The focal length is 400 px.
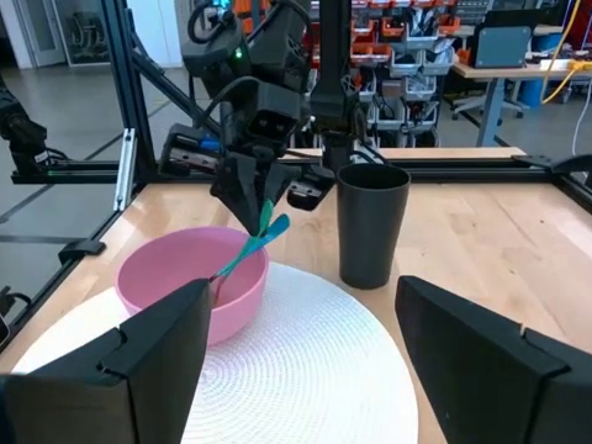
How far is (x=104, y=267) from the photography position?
506 mm

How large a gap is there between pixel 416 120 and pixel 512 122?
6.501 ft

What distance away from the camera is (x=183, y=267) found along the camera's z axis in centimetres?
44.2

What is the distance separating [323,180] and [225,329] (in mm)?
188

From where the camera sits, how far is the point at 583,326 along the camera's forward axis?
0.415 metres

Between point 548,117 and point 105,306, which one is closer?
point 105,306

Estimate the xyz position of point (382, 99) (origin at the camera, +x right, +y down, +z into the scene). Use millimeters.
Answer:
(471, -675, 2241)

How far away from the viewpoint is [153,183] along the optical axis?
2.426ft

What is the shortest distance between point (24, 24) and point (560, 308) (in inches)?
252.89

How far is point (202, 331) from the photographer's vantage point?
3.71 inches

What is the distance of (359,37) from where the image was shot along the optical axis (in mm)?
2101

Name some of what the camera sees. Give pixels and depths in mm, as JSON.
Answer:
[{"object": "pink bowl", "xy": [160, 267], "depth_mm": 424}, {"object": "green utensil", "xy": [265, 216], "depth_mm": 373}]

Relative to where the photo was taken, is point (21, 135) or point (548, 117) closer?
point (21, 135)

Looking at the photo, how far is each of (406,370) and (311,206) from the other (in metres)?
0.195

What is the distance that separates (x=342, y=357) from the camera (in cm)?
37.3

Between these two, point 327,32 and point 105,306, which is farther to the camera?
point 327,32

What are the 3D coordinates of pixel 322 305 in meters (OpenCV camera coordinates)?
(0.027, 0.090, 0.435)

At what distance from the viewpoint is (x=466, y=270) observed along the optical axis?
19.53 inches
